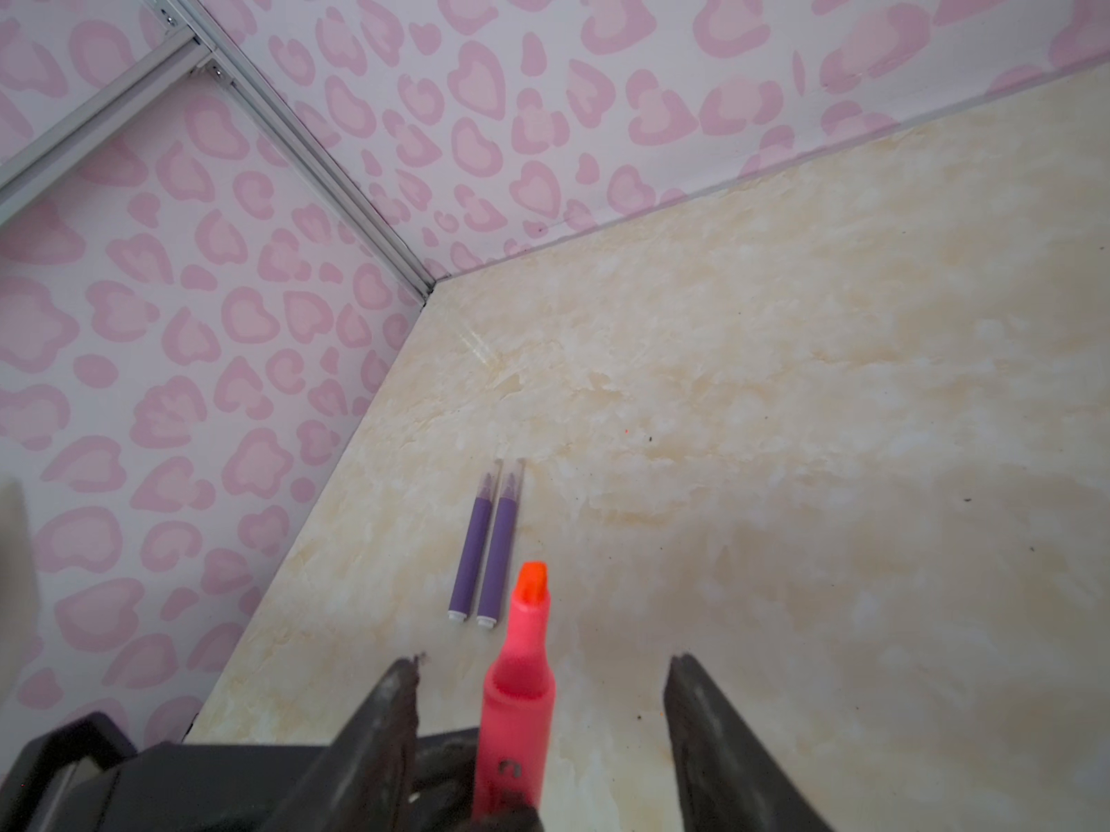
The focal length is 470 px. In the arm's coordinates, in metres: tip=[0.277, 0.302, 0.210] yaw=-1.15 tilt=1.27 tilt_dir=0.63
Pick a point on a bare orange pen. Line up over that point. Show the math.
Bare orange pen: at (512, 735)
Spot straight below the gripper: (534, 684)
Offset right in the image: about -0.007 m
Offset up in the image: about -0.008 m
Image right, in the arm's axes = (cos(yaw), sin(yaw)) = (cos(-1.15), sin(-1.15)) = (0.408, -0.913)
Image up, in the arm's axes = (-sin(yaw), cos(yaw)) = (0.913, 0.408)
Move = offset right * image right + offset up * image up = -0.007 * (0.408, -0.913) + (-0.008) * (0.913, 0.408) = (-0.010, 0.003) m
Goal = tip + move = (0.277, 0.302) + (-0.010, 0.003) = (0.267, 0.305) m
Distance to move = sqrt((-0.010)^2 + 0.003^2) = 0.010 m
Lined up to begin with (within 0.02 m)? 0.010 < 0.02, so yes
